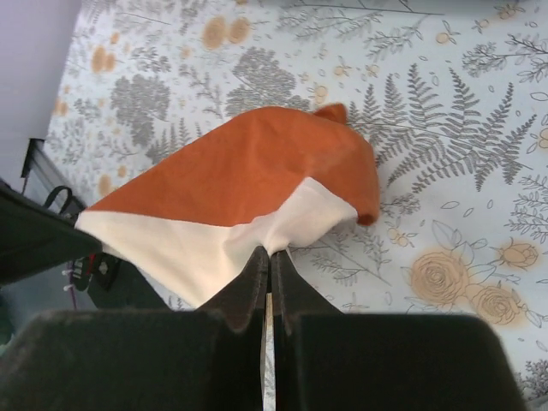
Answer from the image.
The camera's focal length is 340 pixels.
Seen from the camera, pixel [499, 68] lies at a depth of 240 mm.
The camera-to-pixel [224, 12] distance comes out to 398 mm.
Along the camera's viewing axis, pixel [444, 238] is 258 mm out.
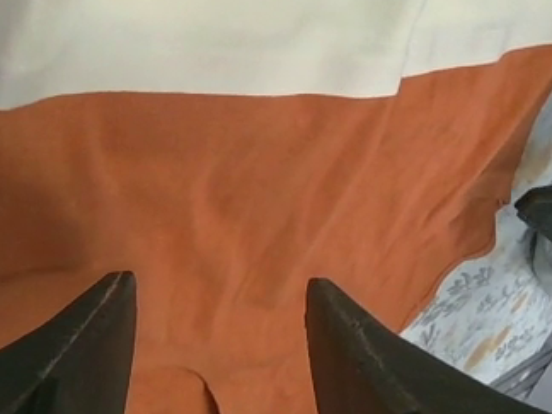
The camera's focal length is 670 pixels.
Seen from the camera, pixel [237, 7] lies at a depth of 168 mm.
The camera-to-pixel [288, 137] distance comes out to 205 mm.
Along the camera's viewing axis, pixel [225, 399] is 261 mm out.
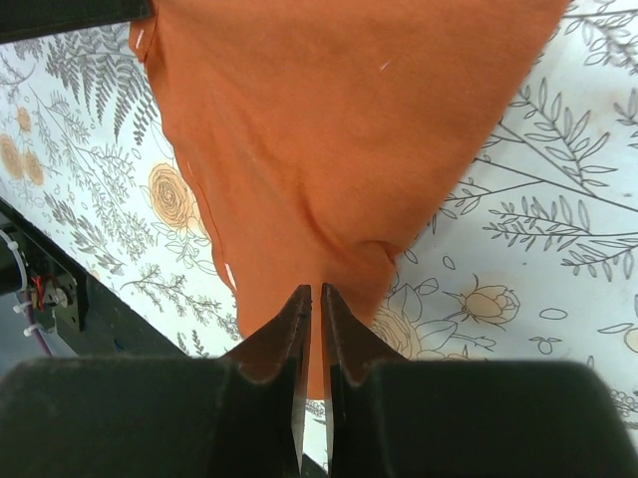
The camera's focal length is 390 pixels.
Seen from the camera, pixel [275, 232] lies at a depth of 181 mm.
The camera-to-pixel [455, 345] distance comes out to 162 mm.
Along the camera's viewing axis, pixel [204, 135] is 189 mm out.
